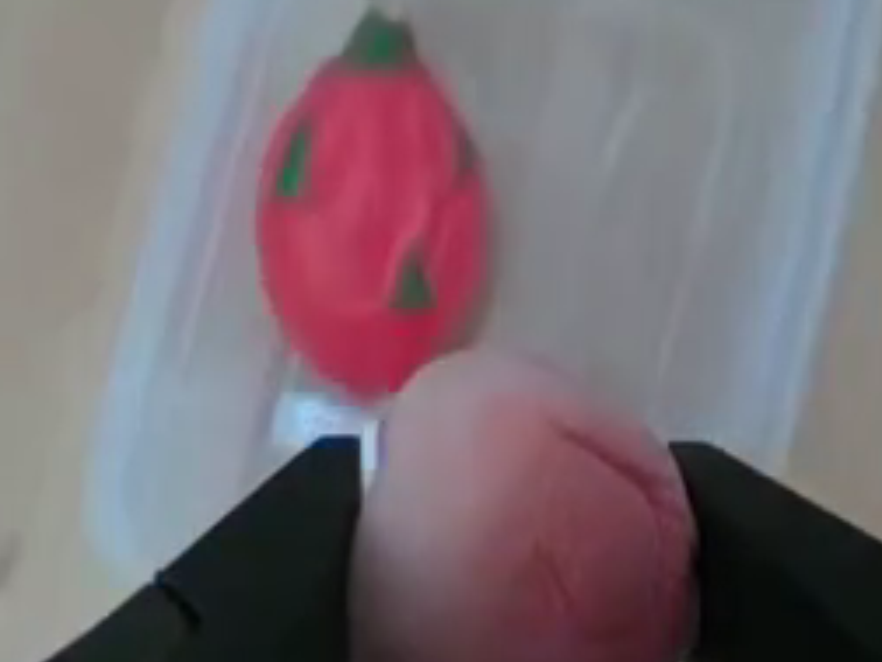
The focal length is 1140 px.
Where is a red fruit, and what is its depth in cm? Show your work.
Position in the image: (372, 225)
Edges: (261, 270), (475, 151)
Size in the image = sqrt((475 - 261)^2 + (270 - 151)^2) = 245 px
Physical size ≈ 4.8 cm
Distance from the camera = focal length * physical size / size in the image = 1140 * 4.8 / 245 = 22.3 cm
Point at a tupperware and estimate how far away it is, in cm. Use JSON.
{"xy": [785, 89], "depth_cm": 25.2}
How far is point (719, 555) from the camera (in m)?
0.089
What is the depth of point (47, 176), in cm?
27.5
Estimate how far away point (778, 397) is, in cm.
24.6
